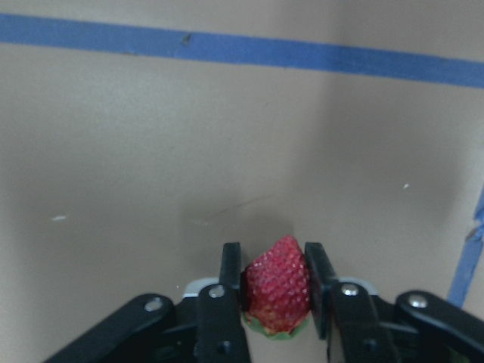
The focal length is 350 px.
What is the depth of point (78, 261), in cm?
15.6
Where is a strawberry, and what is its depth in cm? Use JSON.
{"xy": [277, 275], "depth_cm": 13.2}
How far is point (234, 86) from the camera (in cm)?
13.6
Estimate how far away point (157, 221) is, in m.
0.15
